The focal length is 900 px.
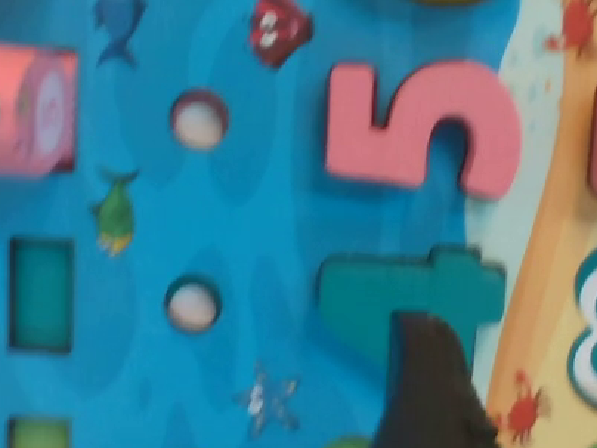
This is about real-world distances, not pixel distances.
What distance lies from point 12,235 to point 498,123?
10.3 cm

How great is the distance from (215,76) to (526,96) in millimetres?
63

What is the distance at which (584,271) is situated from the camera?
0.187m

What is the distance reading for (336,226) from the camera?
186 mm

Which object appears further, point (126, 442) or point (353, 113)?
point (126, 442)

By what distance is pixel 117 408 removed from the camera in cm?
19.5

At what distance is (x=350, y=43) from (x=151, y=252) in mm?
60

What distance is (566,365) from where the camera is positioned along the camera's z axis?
0.627ft

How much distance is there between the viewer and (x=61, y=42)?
0.182m

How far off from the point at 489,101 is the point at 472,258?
0.032 meters

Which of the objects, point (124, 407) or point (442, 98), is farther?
point (124, 407)

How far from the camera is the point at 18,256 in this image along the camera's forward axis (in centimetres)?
19.3

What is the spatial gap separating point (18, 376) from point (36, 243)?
0.029 metres

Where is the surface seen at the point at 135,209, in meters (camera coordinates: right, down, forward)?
(-0.034, -0.003, 0.187)

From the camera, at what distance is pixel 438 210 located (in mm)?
184

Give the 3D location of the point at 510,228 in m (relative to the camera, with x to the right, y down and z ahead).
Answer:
(0.043, 0.001, 0.184)

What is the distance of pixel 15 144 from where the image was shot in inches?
6.04

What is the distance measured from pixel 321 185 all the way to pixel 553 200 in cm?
4.7

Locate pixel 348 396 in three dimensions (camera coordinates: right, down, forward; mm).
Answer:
(10, 37, 192)

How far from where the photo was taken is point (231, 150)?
0.184m

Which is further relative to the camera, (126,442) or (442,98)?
(126,442)
